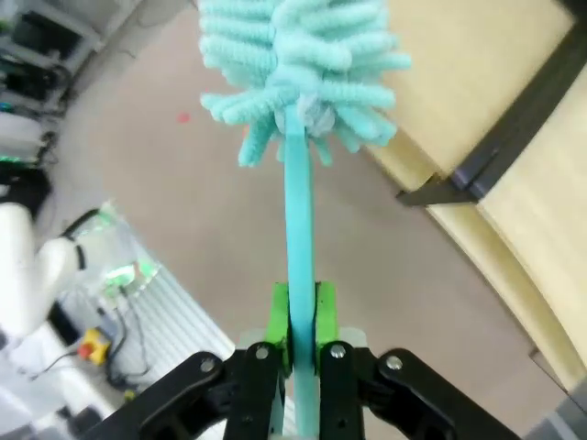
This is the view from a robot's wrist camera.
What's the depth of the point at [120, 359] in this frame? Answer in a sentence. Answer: Relative to the camera, the point at [120, 359] sits at a depth of 83.3 cm.
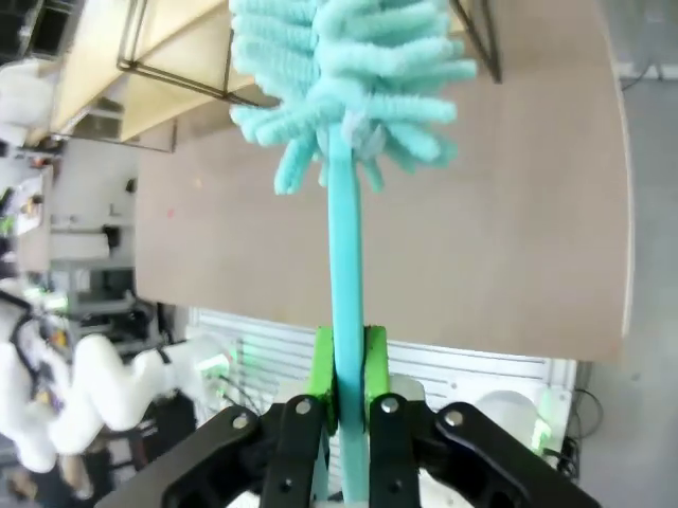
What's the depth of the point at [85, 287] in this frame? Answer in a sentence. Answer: Relative to the camera, the point at [85, 287] sits at a depth of 274.3 cm.
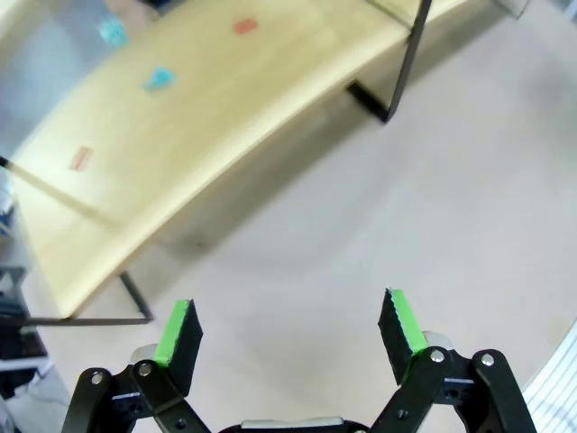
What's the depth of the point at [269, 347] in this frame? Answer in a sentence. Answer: Relative to the camera, the point at [269, 347] sits at a depth of 36.0 cm.
